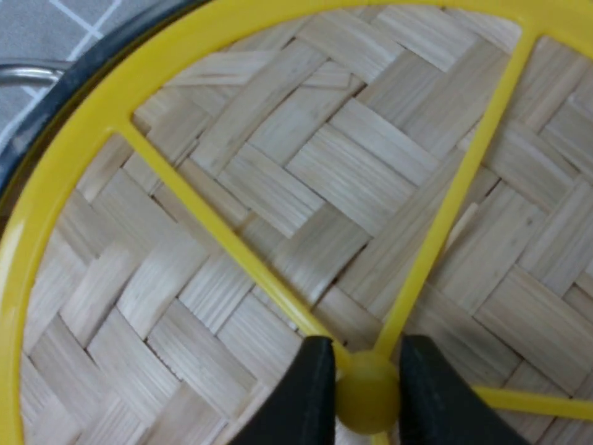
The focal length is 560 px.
**Determine whether the point at x=499, y=425 is located at a distance greater than 56 millimeters from the camera. Reply YES or NO.**
YES

**Distance from camera to the point at x=474, y=20: does it exceed 330 millimeters? Reply YES or NO.**
NO

**Tell me how far it is between the point at x=390, y=112 and the point at x=499, y=425. Give it in millimetres.**
About 83 millimeters

**What distance separates the point at x=572, y=265 from the camera? Give it in millimetres.**
About 124 millimeters

**The point at x=350, y=36 — depth? Give it in millimetres.**
About 147 millimeters

**Distance of the point at x=390, y=112 from the lens? Give it in millimetres.**
About 139 millimeters

**Determine the additional camera distance of the point at x=65, y=408 over the point at x=540, y=185. Give it in millimetres.**
About 20 millimeters

**So how far is the point at x=474, y=20 from the point at x=350, y=36? Give it in millimetres.**
About 32 millimeters

